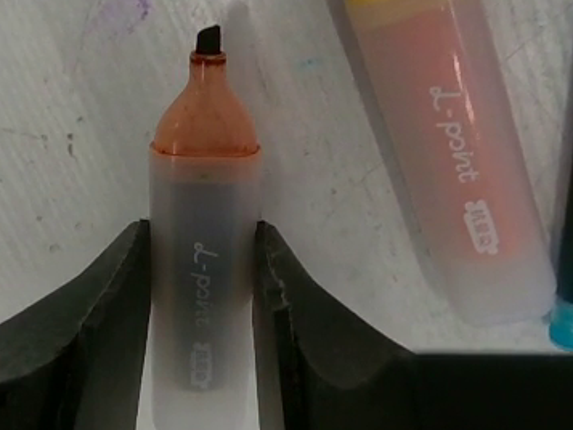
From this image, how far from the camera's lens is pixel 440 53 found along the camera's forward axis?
117 mm

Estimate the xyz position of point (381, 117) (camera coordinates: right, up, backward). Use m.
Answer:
(0.020, 0.021, -0.139)

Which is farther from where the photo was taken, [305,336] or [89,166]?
[89,166]

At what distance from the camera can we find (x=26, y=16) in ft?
0.456

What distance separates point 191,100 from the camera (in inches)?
4.86

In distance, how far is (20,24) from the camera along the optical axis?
0.140 meters

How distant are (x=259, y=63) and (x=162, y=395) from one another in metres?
0.082

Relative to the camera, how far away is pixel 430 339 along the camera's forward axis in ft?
0.544

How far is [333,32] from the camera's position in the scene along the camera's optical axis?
5.16 inches

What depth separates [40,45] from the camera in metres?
0.142

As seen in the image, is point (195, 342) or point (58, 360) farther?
point (195, 342)

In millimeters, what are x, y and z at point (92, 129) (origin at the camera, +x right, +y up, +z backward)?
(-48, 21, -151)

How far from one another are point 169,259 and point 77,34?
0.056 metres

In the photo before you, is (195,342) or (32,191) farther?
(32,191)

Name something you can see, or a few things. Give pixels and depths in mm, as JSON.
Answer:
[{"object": "uncapped orange highlighter", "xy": [203, 304], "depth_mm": 138}]

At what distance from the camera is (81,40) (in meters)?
0.140

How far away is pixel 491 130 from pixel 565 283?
1.69 inches

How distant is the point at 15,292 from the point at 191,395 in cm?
7.0
